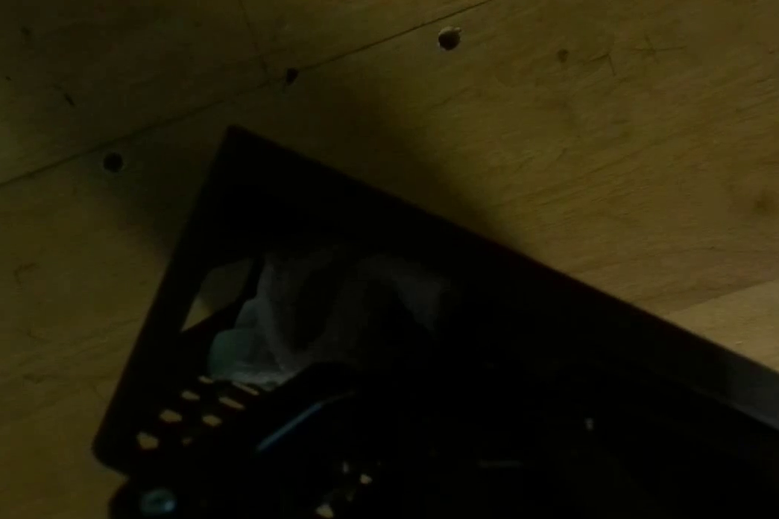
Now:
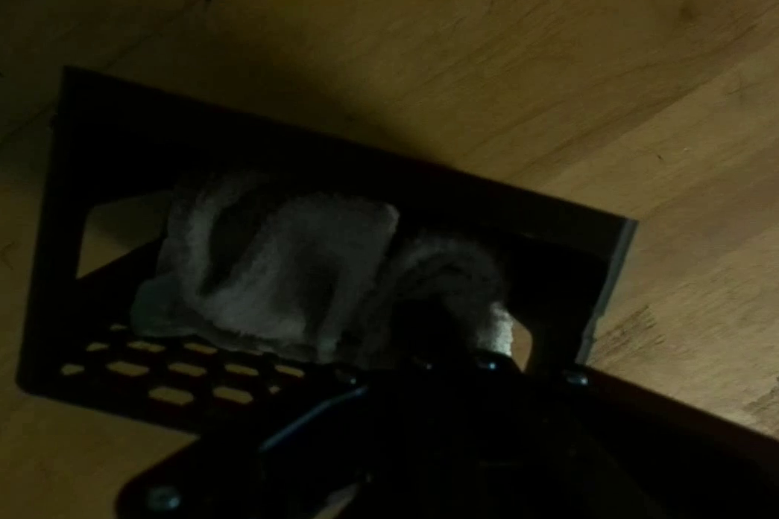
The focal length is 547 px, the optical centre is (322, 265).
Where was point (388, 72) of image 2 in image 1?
[446, 191]
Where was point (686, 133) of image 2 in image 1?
[742, 326]
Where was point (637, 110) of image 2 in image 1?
[694, 290]
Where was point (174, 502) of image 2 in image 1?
on the gripper
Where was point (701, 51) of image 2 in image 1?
[770, 247]
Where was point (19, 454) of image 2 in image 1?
out of view
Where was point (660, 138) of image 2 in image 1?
[713, 325]
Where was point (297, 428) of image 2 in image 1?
on the gripper
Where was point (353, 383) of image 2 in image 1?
on the gripper
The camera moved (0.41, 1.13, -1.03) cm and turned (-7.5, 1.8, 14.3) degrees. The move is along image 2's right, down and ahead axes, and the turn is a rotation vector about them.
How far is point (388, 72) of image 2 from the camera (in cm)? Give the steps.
Same point in image 1: (446, 191)
Lens distortion: small
With the camera's turn undone = (446, 191) rotated by (7.5, -1.8, -14.3) degrees = (400, 90)
Parallax in y = 90 − 72 = 18 px
Pixels from centre = 90 − 265 = -175 px
Depth = (focal length × move down − pixels from centre × move ahead) / parallax = (547 × 1.13 − (-175) × (-1.03)) / 18 = (618.11 − 180.25) / 18 = 437.86 / 18 = 24.3 cm
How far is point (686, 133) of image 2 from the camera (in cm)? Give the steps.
Same point in image 1: (742, 326)
Lens distortion: small
With the camera's turn undone = (742, 326) rotated by (7.5, -1.8, -14.3) degrees = (711, 153)
Parallax in x = 711 − 686 = 25 px
Pixels from centre = 711 − 322 = 389 px
Depth = (focal length × move right − pixels from centre × move ahead) / parallax = (547 × 0.41 − 389 × (-1.03)) / 25 = (224.27 − (-400.67)) / 25 = 624.94 / 25 = 25.0 cm
